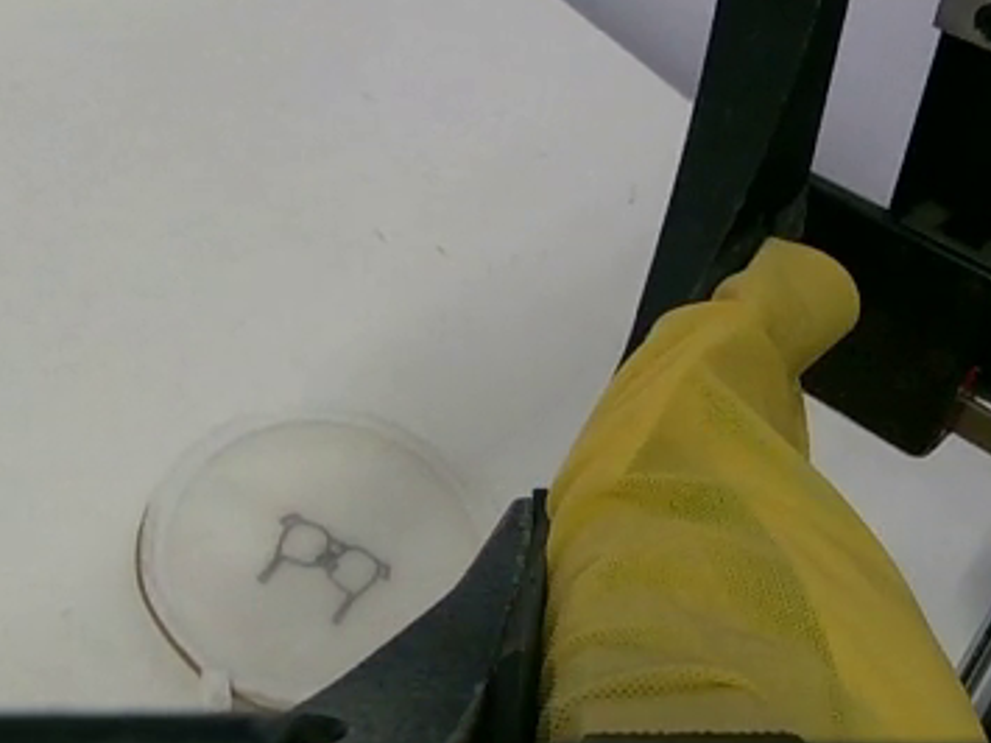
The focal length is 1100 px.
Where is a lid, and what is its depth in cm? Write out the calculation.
Pixel: (294, 540)
Edge pixels: (172, 638), (419, 442)
Apparent span = √((419 - 172)² + (638 - 442)²) = 315 px
Physical span ≈ 15.1 cm
Depth = focal length · physical span / apparent span = 1100 · 15.1 / 315 = 52.7 cm
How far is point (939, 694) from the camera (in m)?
0.115
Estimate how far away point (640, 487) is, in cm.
12.5
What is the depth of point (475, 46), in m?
0.763
